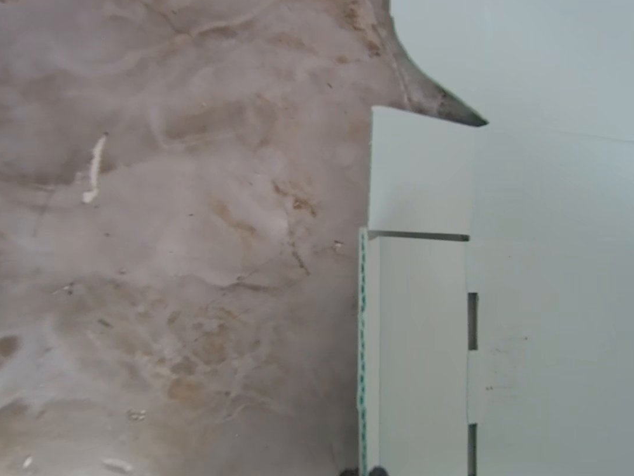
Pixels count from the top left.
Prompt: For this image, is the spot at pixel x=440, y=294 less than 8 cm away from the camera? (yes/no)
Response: no

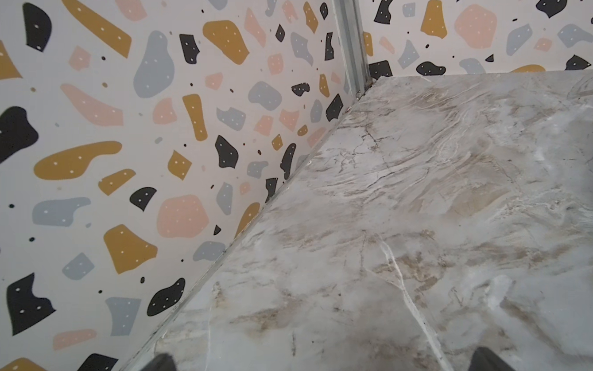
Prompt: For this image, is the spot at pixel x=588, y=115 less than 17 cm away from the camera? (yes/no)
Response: no

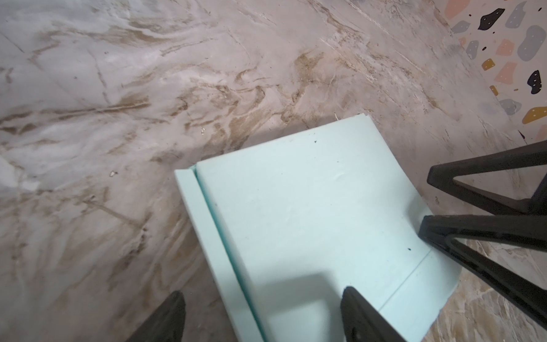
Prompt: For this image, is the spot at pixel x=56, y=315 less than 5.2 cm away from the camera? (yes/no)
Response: no

